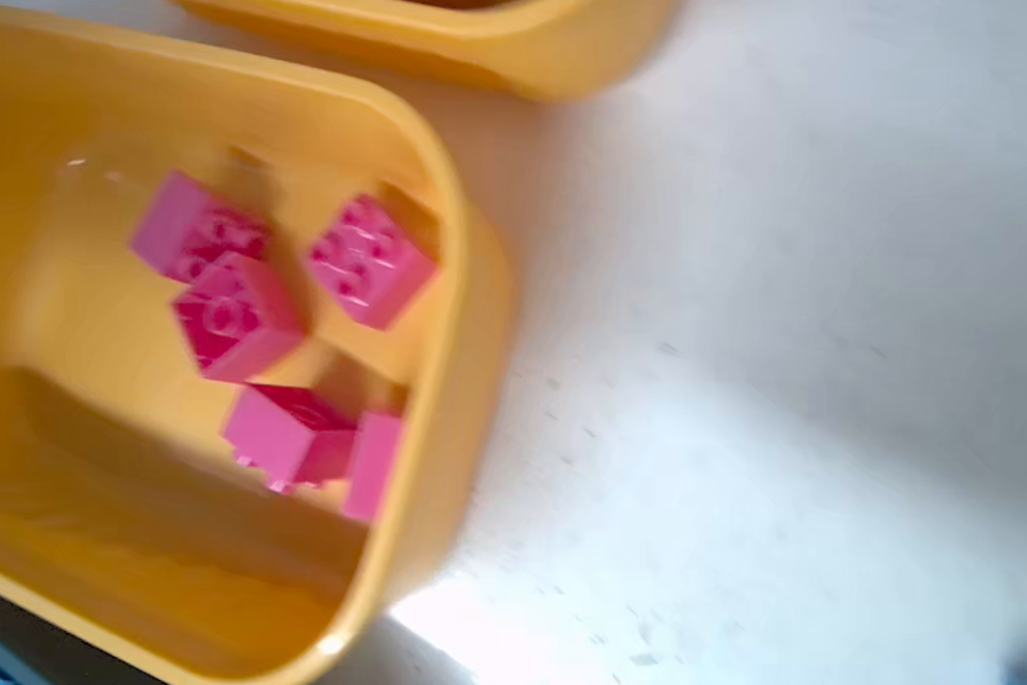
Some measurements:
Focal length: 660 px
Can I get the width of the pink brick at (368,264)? Approx. 3.6 centimetres.
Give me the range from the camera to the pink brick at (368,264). Approx. 22.6 centimetres.
